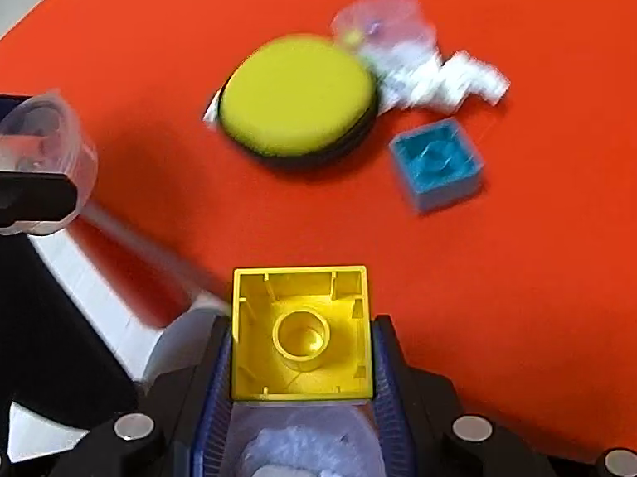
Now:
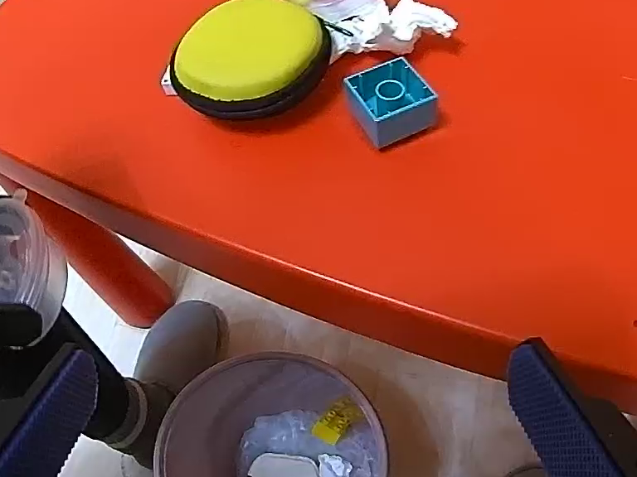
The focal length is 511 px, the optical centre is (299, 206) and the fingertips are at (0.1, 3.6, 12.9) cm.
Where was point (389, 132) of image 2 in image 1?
[430, 200]
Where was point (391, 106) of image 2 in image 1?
[434, 176]
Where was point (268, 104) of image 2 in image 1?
[314, 157]
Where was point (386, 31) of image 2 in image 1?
[436, 92]
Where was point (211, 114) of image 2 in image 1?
[257, 157]
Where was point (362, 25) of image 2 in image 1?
[413, 77]
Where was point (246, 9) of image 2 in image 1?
[299, 56]
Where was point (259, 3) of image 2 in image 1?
[312, 50]
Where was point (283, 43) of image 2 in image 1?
[333, 98]
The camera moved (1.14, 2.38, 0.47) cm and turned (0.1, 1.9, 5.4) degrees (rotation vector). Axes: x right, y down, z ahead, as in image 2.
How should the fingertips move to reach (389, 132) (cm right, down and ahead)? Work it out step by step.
Match in image 1: (430, 200)
Lens distortion: small
Without the rotation = (430, 200) rotated by (-0.1, -1.9, -5.4) degrees = (411, 190)
Disparity in y = 190 - 132 = 58 px
Pixels from centre = 190 - 206 = -16 px
Depth = (focal length × move down - pixels from centre × move ahead) / disparity = (511 × 2.38 - (-16) × 0.47) / 58 = (1216.18 - (-7.52)) / 58 = 1223.7 / 58 = 21.1 cm
Right of the camera = (x - centre x) × depth / focal length = (389 - 299) × 21.1 / 511 = 3.7 cm
Down from the camera = (y - centre y) × depth / focal length = (132 - 206) × 21.1 / 511 = -3.1 cm
From the fingertips = (right, down, depth) - fingertips = (3.7, -3.1, 21.1) - (0.1, 3.6, 12.9) = (3.6, -6.7, 8.2) cm
Would closing now pinch that exact spot? no
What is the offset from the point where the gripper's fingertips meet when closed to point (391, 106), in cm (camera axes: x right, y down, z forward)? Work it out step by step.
Match in image 1: (434, 176)
Lens distortion: small
Without the rotation = (434, 176) rotated by (-0.1, -1.9, -5.4) degrees = (413, 165)
Disparity in y = 165 - 106 = 59 px
Pixels from centre = 165 - 206 = -41 px
Depth = (focal length × move down - pixels from centre × move ahead) / disparity = (511 × 2.38 - (-41) × 0.47) / 59 = (1216.18 - (-19.27)) / 59 = 1235.45 / 59 = 20.9 cm
Right of the camera = (x - centre x) × depth / focal length = (391 - 299) × 20.9 / 511 = 3.8 cm
Down from the camera = (y - centre y) × depth / focal length = (106 - 206) × 20.9 / 511 = -4.1 cm
From the fingertips = (right, down, depth) - fingertips = (3.8, -4.1, 20.9) - (0.1, 3.6, 12.9) = (3.7, -7.7, 8.0) cm
Would closing now pinch that exact spot? no
